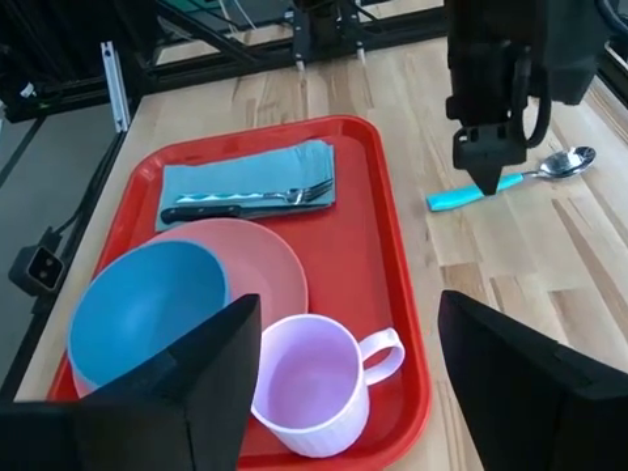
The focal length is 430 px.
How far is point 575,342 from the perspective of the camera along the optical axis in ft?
1.189

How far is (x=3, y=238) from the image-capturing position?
76.94 inches

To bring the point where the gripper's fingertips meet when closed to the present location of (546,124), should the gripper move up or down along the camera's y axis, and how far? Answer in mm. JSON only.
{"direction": "up", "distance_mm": 110}

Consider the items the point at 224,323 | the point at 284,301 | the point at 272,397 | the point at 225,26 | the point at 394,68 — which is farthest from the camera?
the point at 225,26

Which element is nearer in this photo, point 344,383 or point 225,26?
point 344,383

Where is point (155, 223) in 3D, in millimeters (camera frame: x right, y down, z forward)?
(-207, -16, 550)

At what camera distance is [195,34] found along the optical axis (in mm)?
722

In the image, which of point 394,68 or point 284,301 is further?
point 394,68

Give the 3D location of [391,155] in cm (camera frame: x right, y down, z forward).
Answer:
(10.1, -10.5, 55.5)

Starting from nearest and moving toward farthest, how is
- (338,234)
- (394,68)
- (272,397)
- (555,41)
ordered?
1. (555,41)
2. (272,397)
3. (338,234)
4. (394,68)

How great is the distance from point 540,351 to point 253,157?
55.0 centimetres

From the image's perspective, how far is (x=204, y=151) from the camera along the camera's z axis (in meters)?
0.629

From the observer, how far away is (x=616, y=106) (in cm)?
53.6

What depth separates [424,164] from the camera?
533mm

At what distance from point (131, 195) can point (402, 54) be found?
0.487 m

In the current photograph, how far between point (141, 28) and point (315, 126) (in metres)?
0.400

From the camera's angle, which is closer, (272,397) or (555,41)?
(555,41)

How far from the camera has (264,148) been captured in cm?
61.3

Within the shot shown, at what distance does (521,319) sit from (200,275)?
30.5 centimetres

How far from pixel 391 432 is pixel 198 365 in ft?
1.020

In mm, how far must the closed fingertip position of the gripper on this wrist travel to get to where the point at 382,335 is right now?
231

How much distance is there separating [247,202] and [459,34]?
30.0 centimetres

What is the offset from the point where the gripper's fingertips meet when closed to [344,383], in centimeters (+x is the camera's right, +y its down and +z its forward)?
(1.7, 10.7, 24.8)

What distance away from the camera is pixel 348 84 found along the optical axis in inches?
26.81

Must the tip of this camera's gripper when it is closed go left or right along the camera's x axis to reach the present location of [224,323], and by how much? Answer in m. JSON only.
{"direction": "left", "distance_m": 0.027}

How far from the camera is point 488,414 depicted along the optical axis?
8.0 cm

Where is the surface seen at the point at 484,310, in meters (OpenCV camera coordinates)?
(0.037, 0.016, 0.091)
